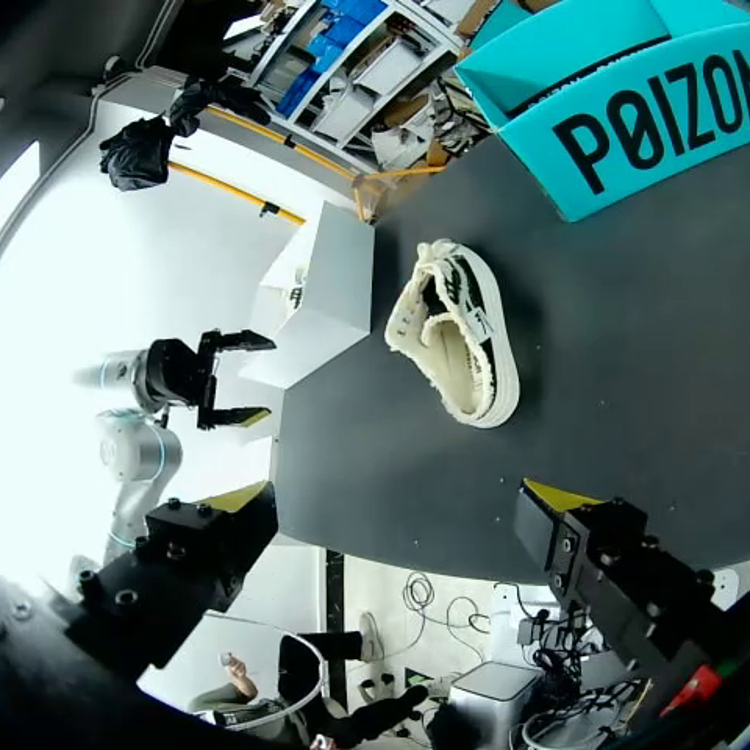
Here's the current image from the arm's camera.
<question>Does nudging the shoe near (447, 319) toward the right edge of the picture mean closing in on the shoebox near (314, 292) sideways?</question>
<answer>no</answer>
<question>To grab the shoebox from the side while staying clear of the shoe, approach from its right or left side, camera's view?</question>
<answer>left</answer>
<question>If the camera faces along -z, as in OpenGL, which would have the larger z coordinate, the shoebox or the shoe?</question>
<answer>the shoe</answer>
